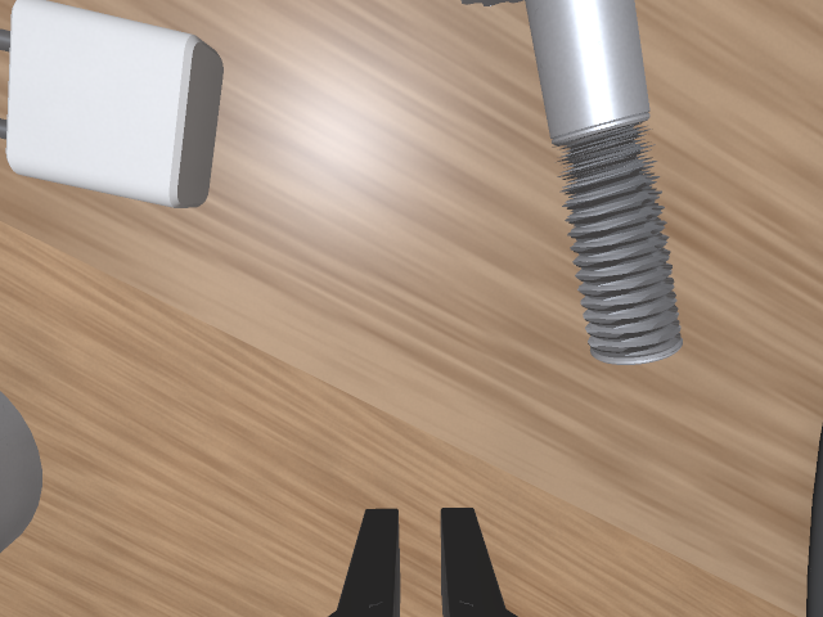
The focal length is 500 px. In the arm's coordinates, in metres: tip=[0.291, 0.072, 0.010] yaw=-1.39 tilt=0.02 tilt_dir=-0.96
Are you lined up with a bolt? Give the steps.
Bolt: at (612, 199)
Spot straight below the gripper: (416, 441)
Error right in the image ≈ 0.040 m
Error up in the image ≈ 0.068 m
Image right, in the arm's axes = (cos(yaw), sin(yaw)) = (cos(-1.39), sin(-1.39)) = (0.180, -0.984)
Image up, in the arm's axes = (-sin(yaw), cos(yaw)) = (0.984, 0.180)
Move = error right × image right + error up × image up = 0.040 × (0.180, -0.984) + 0.068 × (0.984, 0.180) = (0.074, -0.027) m
Goal = tip + move = (0.291, 0.072) + (0.074, -0.027) = (0.365, 0.045) m
Length of the move = √(0.074² + (-0.027)²) = 0.079 m
Lined up (within 0.02 m)? 0.079 ≥ 0.02, so no
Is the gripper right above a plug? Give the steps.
Plug: at (111, 104)
Spot straight below the gripper: (416, 441)
Error right in the image ≈ -0.063 m
Error up in the image ≈ 0.090 m
Image right, in the arm's axes = (cos(yaw), sin(yaw)) = (cos(-1.39), sin(-1.39)) = (0.180, -0.984)
Image up, in the arm's axes = (-sin(yaw), cos(yaw)) = (0.984, 0.180)
Move = error right × image right + error up × image up = -0.063 × (0.180, -0.984) + 0.090 × (0.984, 0.180) = (0.077, 0.078) m
Goal = tip + move = (0.291, 0.072) + (0.077, 0.078) = (0.368, 0.150) m
Length of the move = √(0.077² + 0.078²) = 0.110 m
Lined up (within 0.02 m)? 0.110 ≥ 0.02, so no
